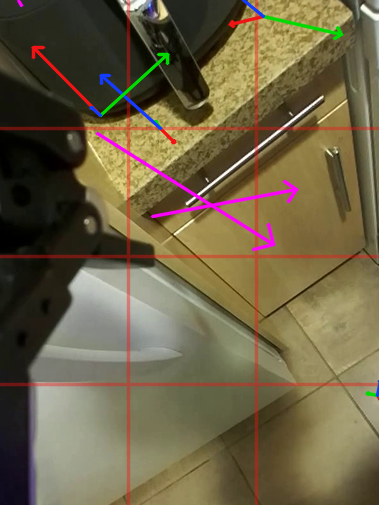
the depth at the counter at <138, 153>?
56 centimetres
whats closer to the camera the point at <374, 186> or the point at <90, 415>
The point at <90, 415>
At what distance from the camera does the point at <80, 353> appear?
35 centimetres
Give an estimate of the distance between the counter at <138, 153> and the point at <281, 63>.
18 centimetres
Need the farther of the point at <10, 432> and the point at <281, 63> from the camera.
The point at <281, 63>
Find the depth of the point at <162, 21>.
44 centimetres
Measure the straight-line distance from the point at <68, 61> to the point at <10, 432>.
47 centimetres
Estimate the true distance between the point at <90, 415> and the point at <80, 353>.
27 centimetres
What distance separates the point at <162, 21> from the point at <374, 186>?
57 centimetres
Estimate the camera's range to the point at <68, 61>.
49 centimetres
